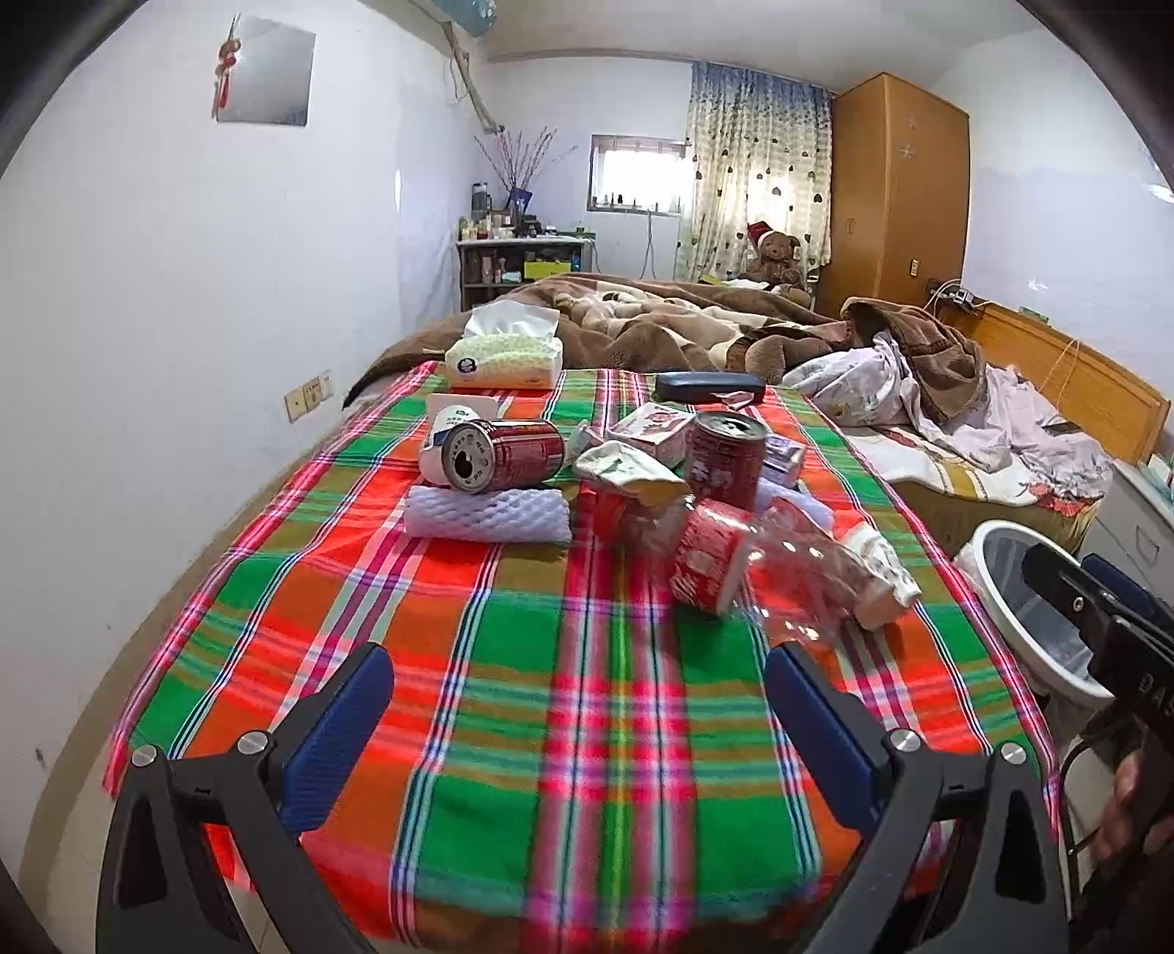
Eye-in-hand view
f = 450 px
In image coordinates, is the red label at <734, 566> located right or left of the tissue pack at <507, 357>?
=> Right.
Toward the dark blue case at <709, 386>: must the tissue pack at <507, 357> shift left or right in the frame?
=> Right.
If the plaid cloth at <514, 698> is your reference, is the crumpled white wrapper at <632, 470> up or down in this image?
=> Up.
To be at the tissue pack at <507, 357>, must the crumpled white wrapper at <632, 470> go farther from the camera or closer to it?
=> Farther.
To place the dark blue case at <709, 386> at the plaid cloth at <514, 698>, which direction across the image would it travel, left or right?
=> Left.
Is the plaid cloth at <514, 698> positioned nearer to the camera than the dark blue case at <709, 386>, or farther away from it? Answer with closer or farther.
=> Closer.
